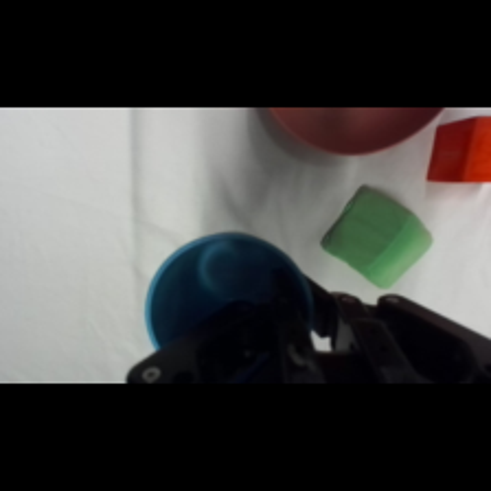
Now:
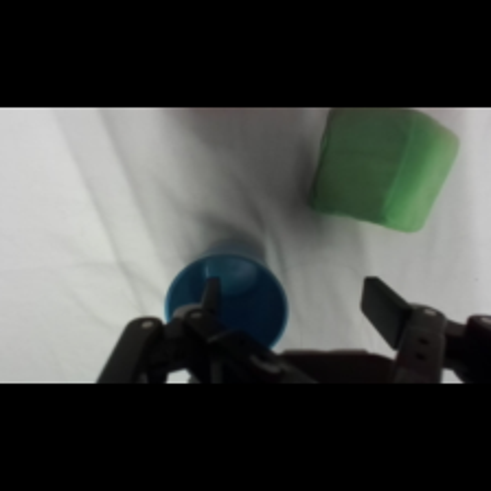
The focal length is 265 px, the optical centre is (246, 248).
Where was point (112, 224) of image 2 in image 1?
[176, 202]
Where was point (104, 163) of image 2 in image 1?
[190, 158]
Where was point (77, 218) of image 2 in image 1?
[152, 187]
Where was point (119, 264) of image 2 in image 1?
[168, 232]
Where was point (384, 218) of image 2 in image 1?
[368, 273]
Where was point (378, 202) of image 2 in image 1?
[368, 261]
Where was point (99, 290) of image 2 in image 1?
[143, 245]
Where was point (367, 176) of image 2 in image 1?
[367, 241]
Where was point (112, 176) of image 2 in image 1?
[192, 169]
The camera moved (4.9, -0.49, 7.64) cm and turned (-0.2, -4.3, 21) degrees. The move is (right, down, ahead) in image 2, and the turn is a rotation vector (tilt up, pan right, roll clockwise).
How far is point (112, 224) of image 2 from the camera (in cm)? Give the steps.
Same point in image 1: (176, 202)
Lens distortion: small
With the camera's turn undone = (176, 202) rotated by (0.2, 4.3, -21) degrees = (185, 226)
Parallax in x = 185 - 112 = 73 px
Pixels from centre = 185 - 246 = -61 px
Depth = (focal length × move right - pixels from centre × move ahead) / parallax = (265 × 4.9 - (-61) × 7.64) / 73 = (1298.5 - (-466.04)) / 73 = 1764.54 / 73 = 24.2 cm
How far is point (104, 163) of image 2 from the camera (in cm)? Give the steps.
Same point in image 1: (190, 158)
Lens distortion: small
With the camera's turn undone = (190, 158) rotated by (0.2, 4.3, -21) degrees = (182, 181)
Parallax in x = 182 - 104 = 78 px
Pixels from centre = 182 - 246 = -64 px
Depth = (focal length × move right - pixels from centre × move ahead) / parallax = (265 × 4.9 - (-64) × 7.64) / 78 = (1298.5 - (-488.96)) / 78 = 1787.46 / 78 = 22.9 cm
